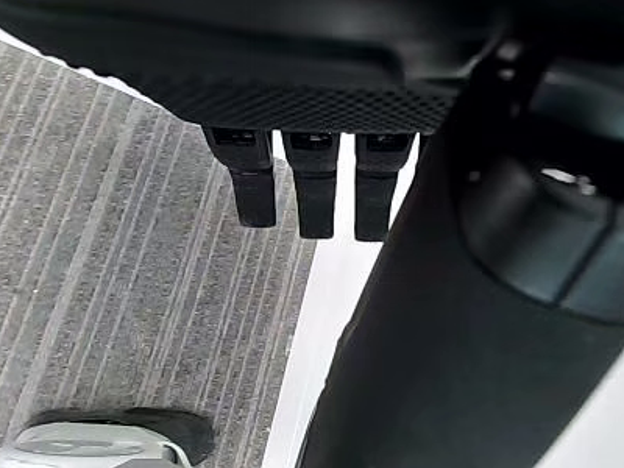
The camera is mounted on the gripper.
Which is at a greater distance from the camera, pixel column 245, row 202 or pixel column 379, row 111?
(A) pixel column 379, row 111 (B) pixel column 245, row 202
B
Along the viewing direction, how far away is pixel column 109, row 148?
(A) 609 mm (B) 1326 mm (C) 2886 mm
A
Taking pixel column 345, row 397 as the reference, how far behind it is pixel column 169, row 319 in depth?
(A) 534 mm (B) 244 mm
A
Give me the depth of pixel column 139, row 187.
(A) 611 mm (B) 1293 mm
A
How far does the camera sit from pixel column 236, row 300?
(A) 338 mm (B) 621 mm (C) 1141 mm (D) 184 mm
B
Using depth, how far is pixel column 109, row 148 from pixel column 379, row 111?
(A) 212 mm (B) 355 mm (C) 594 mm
C
